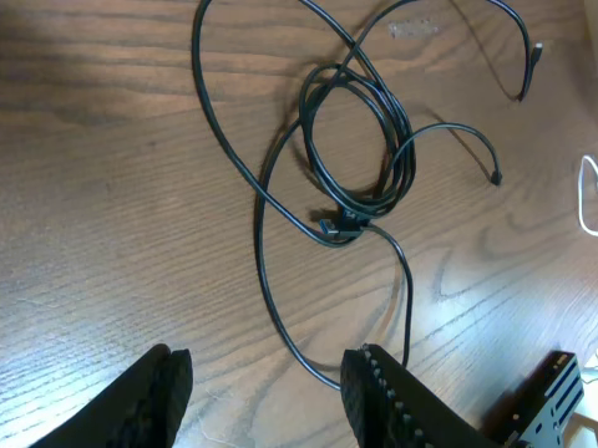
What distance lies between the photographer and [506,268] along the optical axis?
0.500 meters

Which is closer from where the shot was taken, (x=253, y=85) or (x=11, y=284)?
(x=11, y=284)

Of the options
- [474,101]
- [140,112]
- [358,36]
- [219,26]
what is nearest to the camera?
[140,112]

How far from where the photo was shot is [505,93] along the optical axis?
0.526 metres

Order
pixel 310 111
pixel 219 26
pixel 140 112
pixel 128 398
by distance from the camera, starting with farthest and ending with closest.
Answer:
pixel 310 111 > pixel 219 26 > pixel 140 112 > pixel 128 398

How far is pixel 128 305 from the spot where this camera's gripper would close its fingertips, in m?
0.162

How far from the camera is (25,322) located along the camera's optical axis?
19.5 cm

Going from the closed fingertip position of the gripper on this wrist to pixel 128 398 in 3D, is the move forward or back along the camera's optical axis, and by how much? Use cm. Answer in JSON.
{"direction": "back", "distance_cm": 2.9}

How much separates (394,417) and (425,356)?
0.350 meters

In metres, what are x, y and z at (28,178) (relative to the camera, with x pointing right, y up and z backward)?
(-0.142, 0.024, -0.200)

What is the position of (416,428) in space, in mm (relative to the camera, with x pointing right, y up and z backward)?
(18, -31, -63)

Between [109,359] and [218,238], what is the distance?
0.098 meters

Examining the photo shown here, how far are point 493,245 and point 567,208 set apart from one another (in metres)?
0.221

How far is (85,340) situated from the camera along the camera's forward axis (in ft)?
0.697

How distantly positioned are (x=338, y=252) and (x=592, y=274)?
54.0 centimetres

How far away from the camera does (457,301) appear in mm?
432

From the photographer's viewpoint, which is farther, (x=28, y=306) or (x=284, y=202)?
(x=284, y=202)

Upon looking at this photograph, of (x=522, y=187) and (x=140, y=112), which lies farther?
(x=522, y=187)

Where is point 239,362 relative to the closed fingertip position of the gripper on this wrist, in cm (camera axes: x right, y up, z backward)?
(-3.2, -6.0, -17.6)

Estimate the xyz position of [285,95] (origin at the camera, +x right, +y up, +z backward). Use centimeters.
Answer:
(-1.1, 9.9, -31.0)

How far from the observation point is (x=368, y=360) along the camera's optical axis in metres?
0.088

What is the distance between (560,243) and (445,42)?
338mm

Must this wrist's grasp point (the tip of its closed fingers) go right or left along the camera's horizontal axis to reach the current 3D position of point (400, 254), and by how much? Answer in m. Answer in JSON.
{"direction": "right", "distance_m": 0.100}

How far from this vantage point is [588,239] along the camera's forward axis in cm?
66.3

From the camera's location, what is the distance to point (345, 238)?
33.6 centimetres

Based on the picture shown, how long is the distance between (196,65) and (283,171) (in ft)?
0.313

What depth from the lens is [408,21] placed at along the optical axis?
41.2 cm
